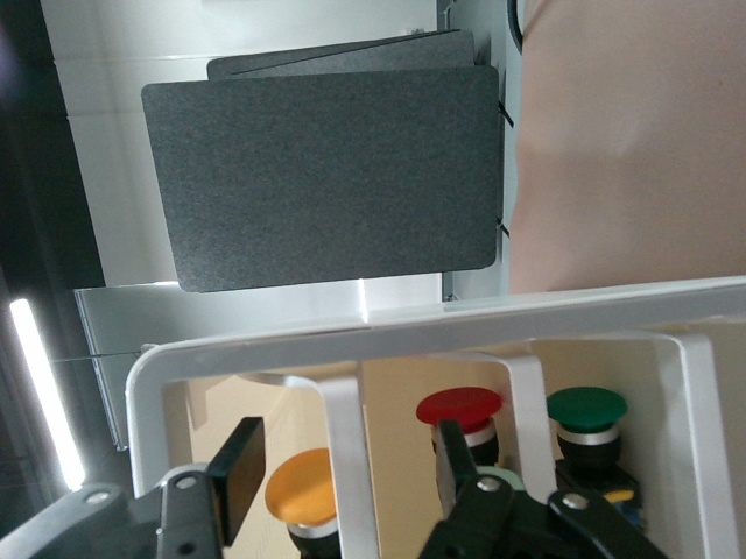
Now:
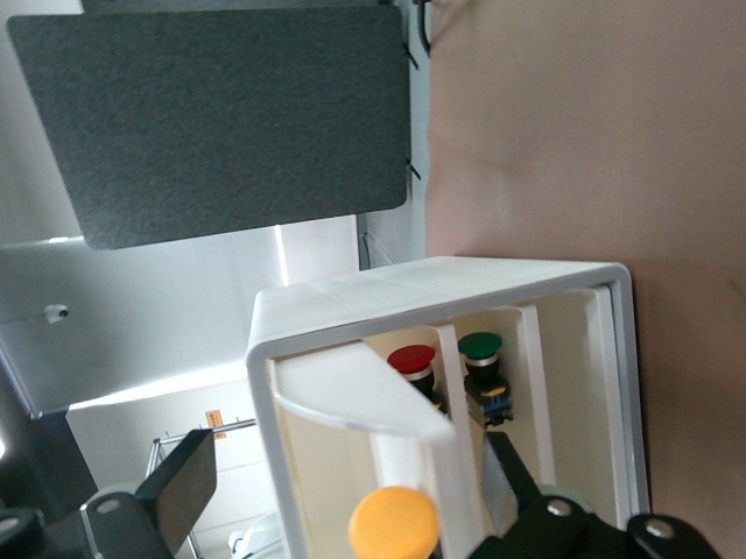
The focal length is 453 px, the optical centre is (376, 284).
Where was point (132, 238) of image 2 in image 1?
[220, 283]
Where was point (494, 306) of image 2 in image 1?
[622, 327]
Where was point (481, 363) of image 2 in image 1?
[587, 441]
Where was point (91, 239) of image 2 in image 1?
[184, 281]
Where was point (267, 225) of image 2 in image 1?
[349, 278]
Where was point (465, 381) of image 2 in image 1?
[557, 469]
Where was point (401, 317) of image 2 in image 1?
[434, 327]
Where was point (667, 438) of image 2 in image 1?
out of view
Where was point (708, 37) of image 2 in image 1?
out of view
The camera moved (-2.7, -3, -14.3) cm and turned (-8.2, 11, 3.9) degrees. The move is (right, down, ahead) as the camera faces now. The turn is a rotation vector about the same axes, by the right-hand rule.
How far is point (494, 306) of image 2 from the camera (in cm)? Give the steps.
In image 1: (622, 327)
Lens distortion: small
Without the rotation = (622, 327) rotated by (8.2, -11, -3.9) degrees = (519, 248)
Parallax in y = 248 - 306 = -58 px
Pixels from centre = 248 - 284 = -36 px
Depth = (focal length × move down - pixels from centre × move ahead) / parallax = (453 × (-3) - (-36) × (-14.3)) / (-58) = (-1359 - 514.8) / (-58) = -1873.8 / (-58) = 32.3 cm
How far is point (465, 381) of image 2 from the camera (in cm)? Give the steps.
In image 1: (557, 469)
Lens distortion: small
Without the rotation = (557, 469) rotated by (8.2, -11, -3.9) degrees = (465, 381)
Parallax in x = 465 - 465 = 0 px, too small to triangulate
Estimated depth ≈ 40.4 cm
